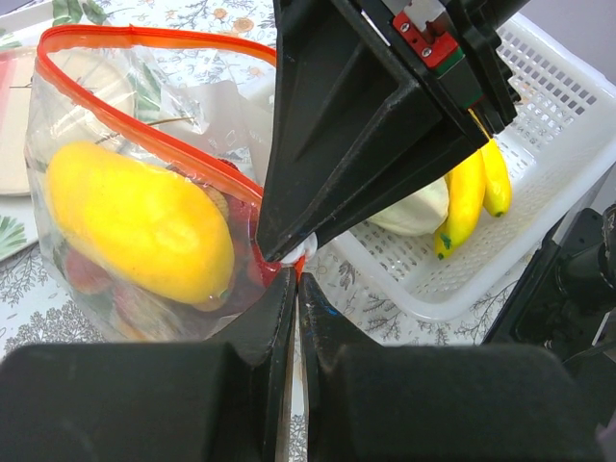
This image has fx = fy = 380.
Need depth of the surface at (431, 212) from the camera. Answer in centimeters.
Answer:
34.7cm
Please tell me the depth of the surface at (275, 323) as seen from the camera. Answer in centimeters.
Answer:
9.0cm
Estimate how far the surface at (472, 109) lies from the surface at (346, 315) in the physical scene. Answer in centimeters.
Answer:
28.1cm
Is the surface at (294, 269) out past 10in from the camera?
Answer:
no
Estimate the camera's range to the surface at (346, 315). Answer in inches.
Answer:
14.7in
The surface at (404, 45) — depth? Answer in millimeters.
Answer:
95mm
